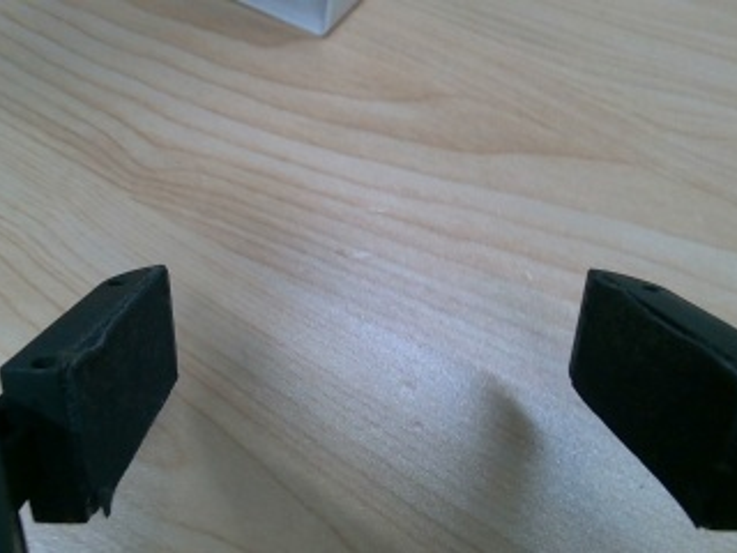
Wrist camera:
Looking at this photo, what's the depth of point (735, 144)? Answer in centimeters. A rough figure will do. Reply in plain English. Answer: Relative to the camera, point (735, 144) sits at a depth of 17 cm.
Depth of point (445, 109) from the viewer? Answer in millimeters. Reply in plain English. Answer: In this image, the depth of point (445, 109) is roughly 160 mm.
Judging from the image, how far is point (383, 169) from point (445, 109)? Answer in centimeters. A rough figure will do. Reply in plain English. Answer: The Euclidean distance from point (383, 169) to point (445, 109) measures 3 cm.
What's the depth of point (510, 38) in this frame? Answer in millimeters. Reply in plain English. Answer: Point (510, 38) is at a depth of 181 mm.
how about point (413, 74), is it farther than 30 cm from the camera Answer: no
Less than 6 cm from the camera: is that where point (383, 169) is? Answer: no
